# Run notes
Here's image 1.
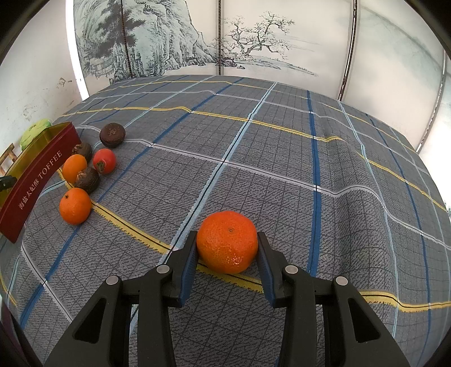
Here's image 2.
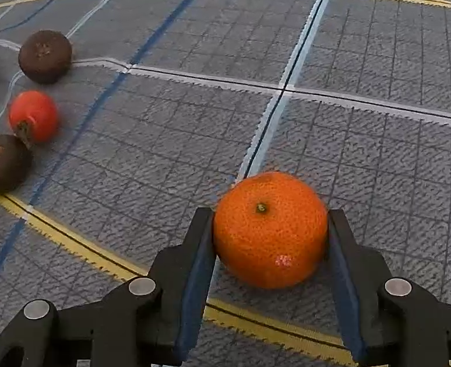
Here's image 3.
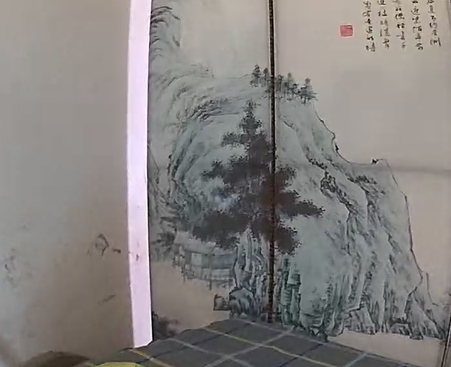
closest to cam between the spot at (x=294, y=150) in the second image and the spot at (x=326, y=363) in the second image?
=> I'd say the spot at (x=326, y=363) in the second image.
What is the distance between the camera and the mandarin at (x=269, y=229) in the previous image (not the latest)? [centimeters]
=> Roughly 10.6 cm from the viewpoint.
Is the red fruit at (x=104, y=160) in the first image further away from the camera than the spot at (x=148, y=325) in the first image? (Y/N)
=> Y
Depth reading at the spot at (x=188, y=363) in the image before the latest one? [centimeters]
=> It's 11.7 cm away.
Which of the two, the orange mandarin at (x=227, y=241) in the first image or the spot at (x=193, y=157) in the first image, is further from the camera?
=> I'd go with the spot at (x=193, y=157) in the first image.
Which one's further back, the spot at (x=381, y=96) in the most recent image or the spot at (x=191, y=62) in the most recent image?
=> The spot at (x=191, y=62) in the most recent image is more distant.
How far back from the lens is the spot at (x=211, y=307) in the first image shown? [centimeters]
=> Estimated at 9.6 cm.
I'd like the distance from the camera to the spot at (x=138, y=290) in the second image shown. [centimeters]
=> Close to 8.3 cm.
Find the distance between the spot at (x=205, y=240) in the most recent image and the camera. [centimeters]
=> It's roughly 120.1 cm from the lens.
